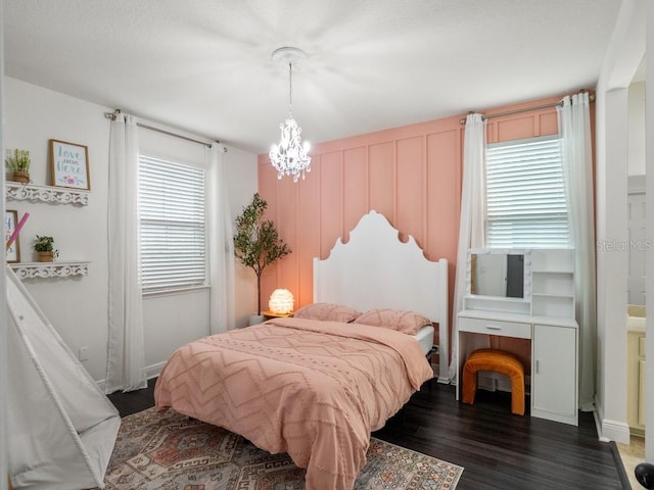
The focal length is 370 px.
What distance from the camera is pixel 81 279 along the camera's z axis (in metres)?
3.40

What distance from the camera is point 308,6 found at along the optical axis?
2160 mm

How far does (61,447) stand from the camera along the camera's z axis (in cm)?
226

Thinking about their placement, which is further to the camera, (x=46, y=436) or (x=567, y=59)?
(x=567, y=59)

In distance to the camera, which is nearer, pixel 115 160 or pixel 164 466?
pixel 164 466

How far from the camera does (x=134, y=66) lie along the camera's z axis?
2793mm

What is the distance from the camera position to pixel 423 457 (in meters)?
2.44

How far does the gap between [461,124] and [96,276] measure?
12.8 feet

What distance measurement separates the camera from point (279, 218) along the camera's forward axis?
203 inches

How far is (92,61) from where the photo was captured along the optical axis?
272 cm

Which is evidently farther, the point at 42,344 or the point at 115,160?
the point at 115,160

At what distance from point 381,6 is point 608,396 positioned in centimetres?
303

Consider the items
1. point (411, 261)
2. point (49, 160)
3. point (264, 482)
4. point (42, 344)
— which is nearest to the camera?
point (264, 482)

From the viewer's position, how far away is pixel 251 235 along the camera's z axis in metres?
4.98

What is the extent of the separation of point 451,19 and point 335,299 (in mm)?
3106

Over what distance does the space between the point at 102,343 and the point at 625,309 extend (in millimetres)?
4366

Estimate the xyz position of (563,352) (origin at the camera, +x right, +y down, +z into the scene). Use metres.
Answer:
(1.88, 0.86, 2.93)

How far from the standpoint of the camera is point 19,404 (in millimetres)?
2242

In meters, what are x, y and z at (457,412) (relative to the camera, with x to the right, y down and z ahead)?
(1.10, 1.42, 3.11)

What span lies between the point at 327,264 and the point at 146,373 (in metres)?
2.30

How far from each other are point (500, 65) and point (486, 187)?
3.98 ft

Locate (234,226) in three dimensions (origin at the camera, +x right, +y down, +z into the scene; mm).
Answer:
(-1233, -252, 4918)

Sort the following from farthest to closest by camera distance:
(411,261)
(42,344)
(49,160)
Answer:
(411,261)
(49,160)
(42,344)
